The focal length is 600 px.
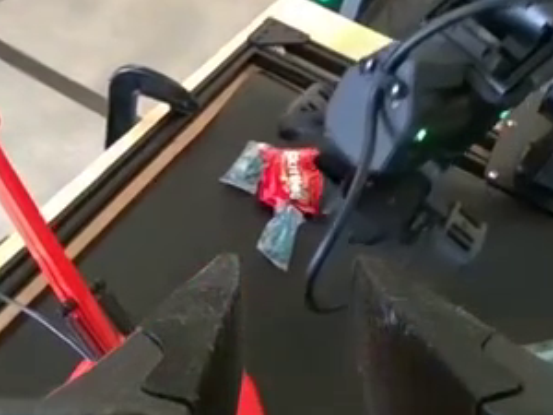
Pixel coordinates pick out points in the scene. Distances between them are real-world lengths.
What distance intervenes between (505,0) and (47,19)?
205.5cm

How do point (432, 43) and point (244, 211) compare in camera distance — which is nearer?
point (432, 43)

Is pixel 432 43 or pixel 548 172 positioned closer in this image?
pixel 432 43

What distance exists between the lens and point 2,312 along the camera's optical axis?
460mm

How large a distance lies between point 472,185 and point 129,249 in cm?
37.7

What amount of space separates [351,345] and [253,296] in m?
0.09

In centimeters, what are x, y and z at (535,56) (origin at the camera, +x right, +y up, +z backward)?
(14.5, 8.5, -33.7)

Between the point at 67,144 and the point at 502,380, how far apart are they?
1.79 meters

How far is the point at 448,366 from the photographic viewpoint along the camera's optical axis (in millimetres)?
68

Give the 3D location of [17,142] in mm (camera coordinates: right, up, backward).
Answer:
(-751, 187, -1686)

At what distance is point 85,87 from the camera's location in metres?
1.89

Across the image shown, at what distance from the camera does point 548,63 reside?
0.34 metres

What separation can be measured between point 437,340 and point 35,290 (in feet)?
1.52

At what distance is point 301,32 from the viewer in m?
0.76

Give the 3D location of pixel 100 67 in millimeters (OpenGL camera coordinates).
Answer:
(-594, 472, -1966)

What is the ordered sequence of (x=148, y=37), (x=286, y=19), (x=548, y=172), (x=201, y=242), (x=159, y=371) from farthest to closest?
(x=148, y=37)
(x=286, y=19)
(x=548, y=172)
(x=201, y=242)
(x=159, y=371)

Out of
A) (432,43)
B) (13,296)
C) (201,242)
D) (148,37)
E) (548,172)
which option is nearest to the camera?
(432,43)

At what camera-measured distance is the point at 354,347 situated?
51.6cm

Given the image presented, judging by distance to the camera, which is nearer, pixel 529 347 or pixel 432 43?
pixel 432 43

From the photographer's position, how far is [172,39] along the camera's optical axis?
84.49 inches

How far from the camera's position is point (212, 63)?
27.35 inches

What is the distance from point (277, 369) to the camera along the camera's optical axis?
19.20 inches

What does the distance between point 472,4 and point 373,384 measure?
0.31 m
